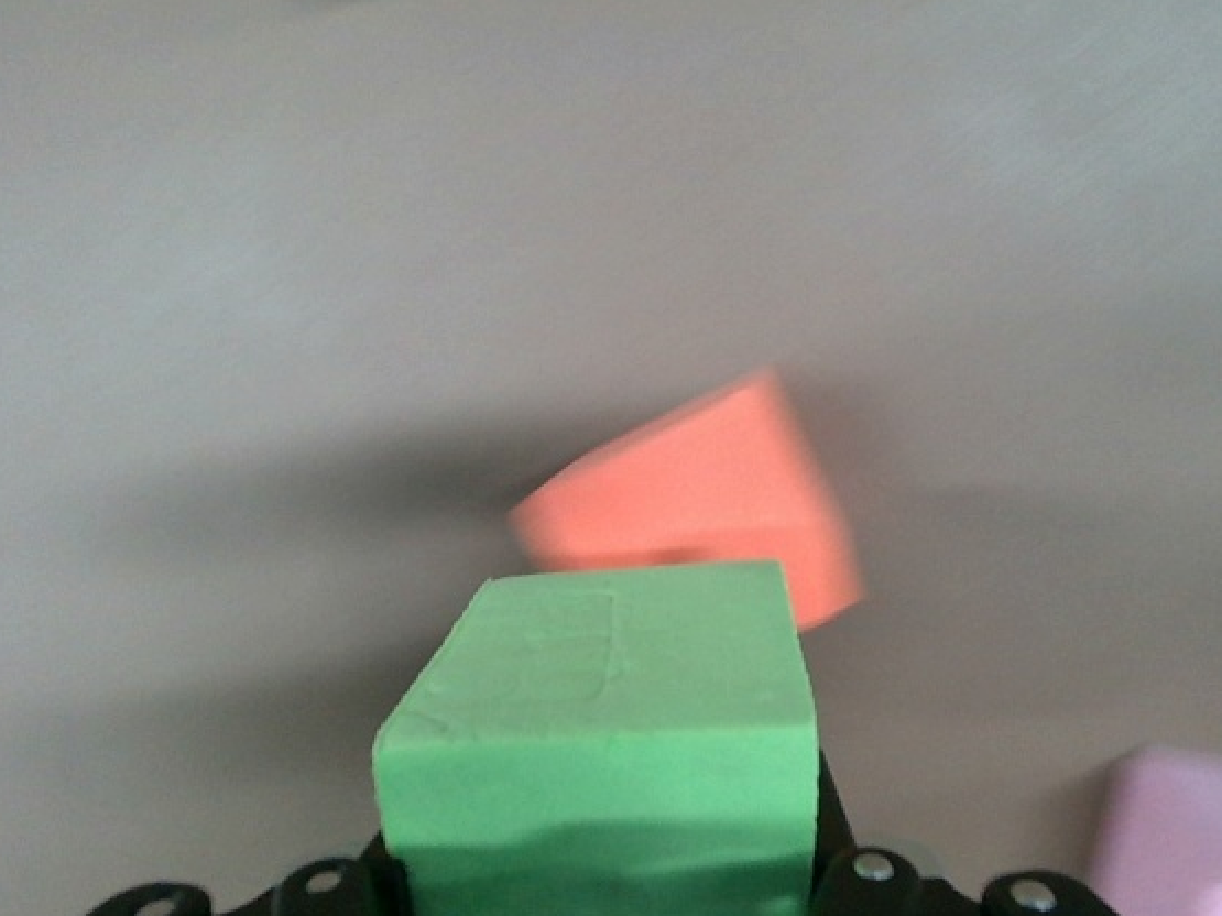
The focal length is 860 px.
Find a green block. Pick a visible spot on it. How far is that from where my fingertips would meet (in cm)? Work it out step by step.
Where the fingertips would meet: pixel (629, 782), depth ≈ 16.4 cm
Green block: pixel (595, 767), depth ≈ 11.5 cm
Forward = object depth − fingertip depth = 11.5 − 16.4 = -4.9 cm
Right of the fingertips ≈ -0.1 cm
Down from the fingertips ≈ -2.0 cm
Distance = √(forward² + right² + down²) = √((-4.9)² + (-0.1)² + (-2.0)²) = 5.3 cm
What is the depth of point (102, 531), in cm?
30.2
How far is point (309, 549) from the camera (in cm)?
29.1
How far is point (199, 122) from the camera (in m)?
0.265
